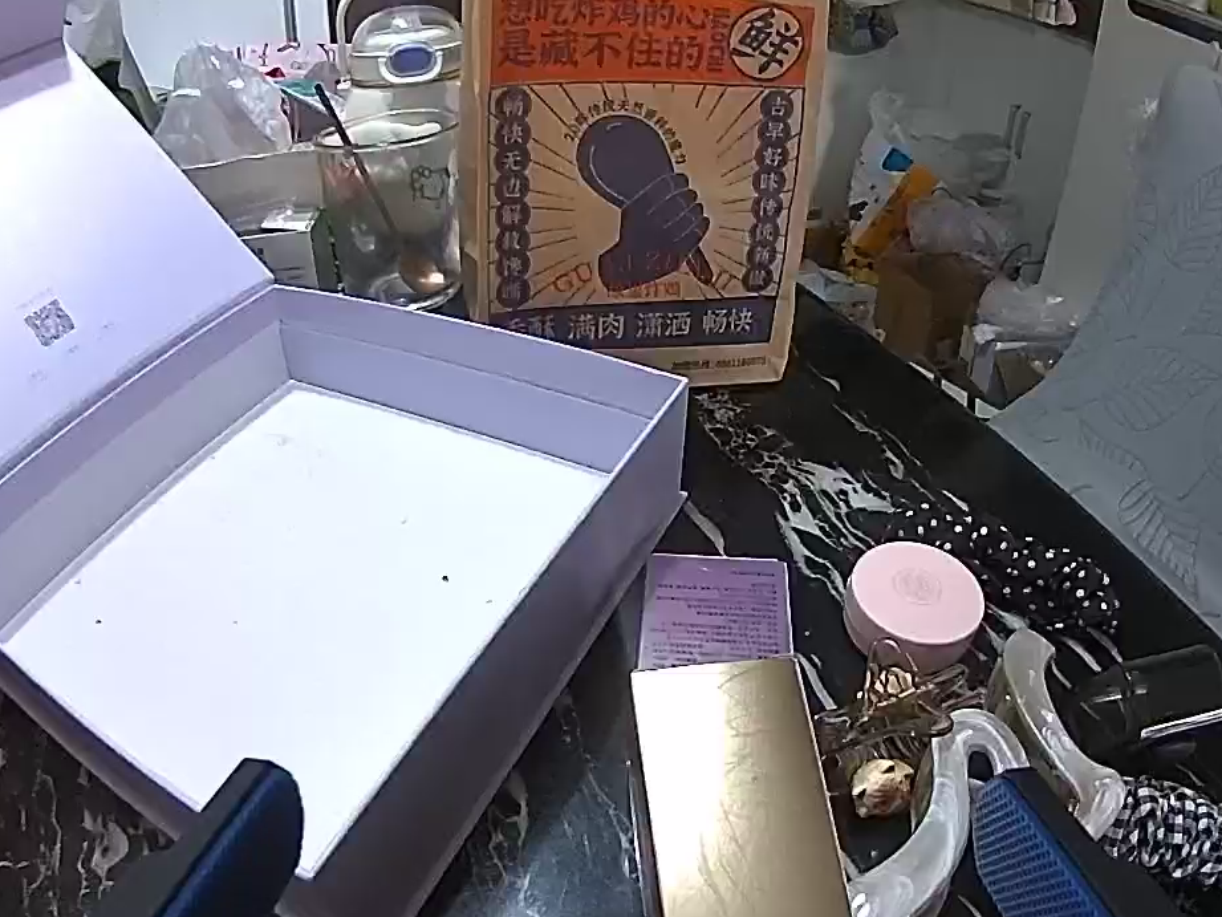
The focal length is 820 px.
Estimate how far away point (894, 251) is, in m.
1.887
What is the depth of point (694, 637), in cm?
26.5
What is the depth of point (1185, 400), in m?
0.671
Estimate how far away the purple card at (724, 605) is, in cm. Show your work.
Physical size ≈ 5.1 cm
Endpoints: (641, 612), (789, 601)
Size in the image = sqrt((789 - 641)^2 + (612 - 601)^2) = 148 px
Distance = focal length * physical size / size in the image = 820 * 5.1 / 148 = 28.3 cm
